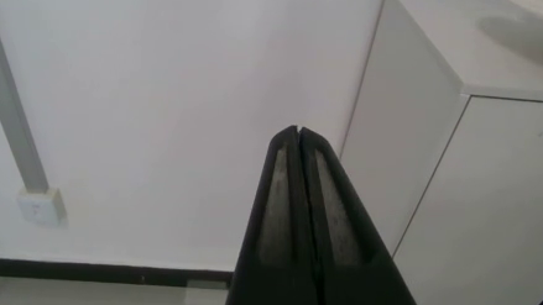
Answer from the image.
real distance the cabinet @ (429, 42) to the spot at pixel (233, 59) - 0.27 meters
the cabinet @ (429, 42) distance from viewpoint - 0.35 meters
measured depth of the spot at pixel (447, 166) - 0.34 meters
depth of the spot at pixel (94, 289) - 0.78 meters
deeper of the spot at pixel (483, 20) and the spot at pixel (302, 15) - the spot at pixel (302, 15)
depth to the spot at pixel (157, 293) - 0.80 meters
